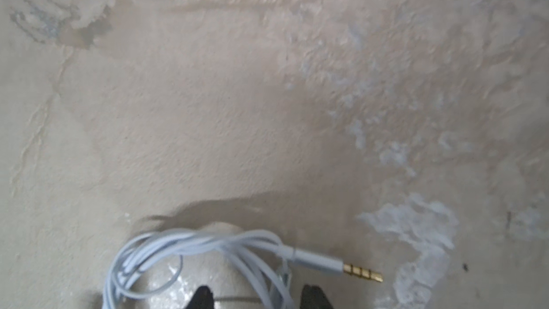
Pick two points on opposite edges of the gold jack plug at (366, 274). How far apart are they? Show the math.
Real size ~ 1.4 cm
Edge pixels: (342, 267), (382, 279)
Size in pixels = sqrt((382 - 342)**2 + (279 - 267)**2) = 42 px
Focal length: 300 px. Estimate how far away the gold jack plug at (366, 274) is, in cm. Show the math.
Distance = focal length * real size / size in pixels = 300 * 1.4 / 42 = 10.0 cm
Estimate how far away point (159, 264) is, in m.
0.117
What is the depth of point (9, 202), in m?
0.126
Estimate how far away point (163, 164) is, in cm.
11.6
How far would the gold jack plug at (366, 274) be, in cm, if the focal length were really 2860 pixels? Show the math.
Distance = focal length * real size / size in pixels = 2860 * 1.4 / 42 = 95.3 cm
